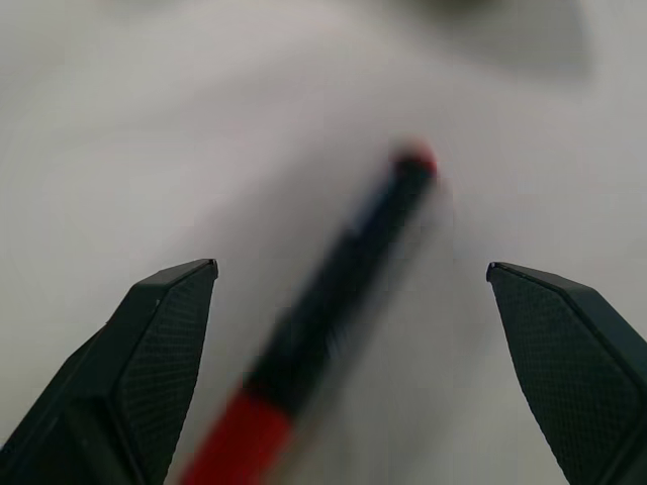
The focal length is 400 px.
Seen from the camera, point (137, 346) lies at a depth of 6.2 cm.
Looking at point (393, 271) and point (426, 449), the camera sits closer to point (426, 449).
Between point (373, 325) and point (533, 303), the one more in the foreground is point (533, 303).
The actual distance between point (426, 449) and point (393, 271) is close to 5.2 cm.
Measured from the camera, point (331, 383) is 11.6 cm away.
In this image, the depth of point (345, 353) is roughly 11.9 cm.
